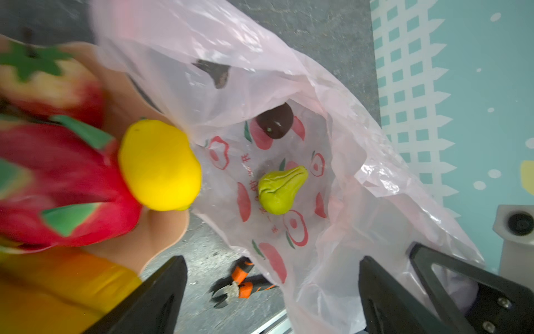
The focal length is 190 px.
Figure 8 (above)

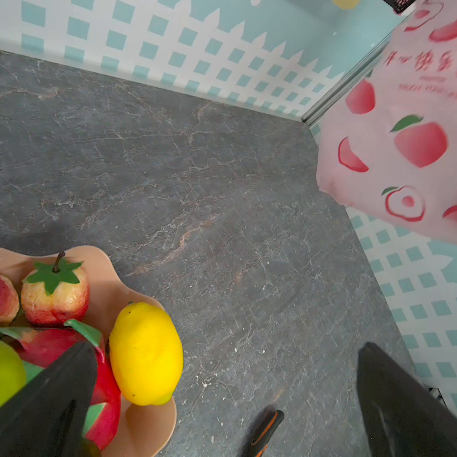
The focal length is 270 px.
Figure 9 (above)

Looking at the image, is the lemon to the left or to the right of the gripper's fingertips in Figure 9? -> left
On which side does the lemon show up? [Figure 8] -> left
